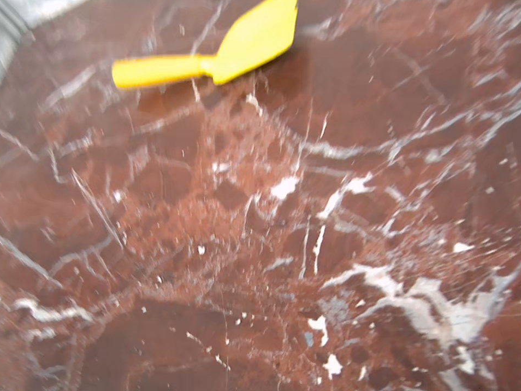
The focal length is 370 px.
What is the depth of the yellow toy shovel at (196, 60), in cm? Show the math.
True span ~ 17.2 cm
Edge pixels: (135, 87), (296, 17)
Span in the image = sqrt((296 - 135)**2 + (87 - 17)**2) = 176 px
Distance from the camera = focal length * true span / span in the image = 370 * 17.2 / 176 = 36.2 cm
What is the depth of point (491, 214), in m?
0.21
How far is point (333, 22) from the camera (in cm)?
31.8
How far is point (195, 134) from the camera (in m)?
0.35
